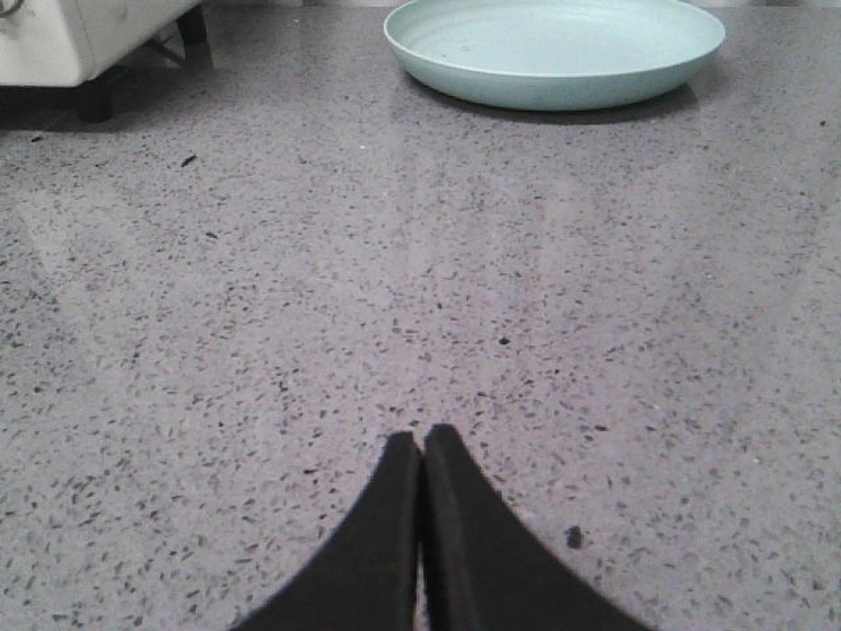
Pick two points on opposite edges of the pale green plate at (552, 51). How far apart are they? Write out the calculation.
Actual span ≈ 17.2 cm
Edge pixels: (396, 55), (712, 55)
Apparent span = 712 − 396 = 316 px
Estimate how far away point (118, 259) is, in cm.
24.8
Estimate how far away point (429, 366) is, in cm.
20.0
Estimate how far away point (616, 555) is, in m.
0.149
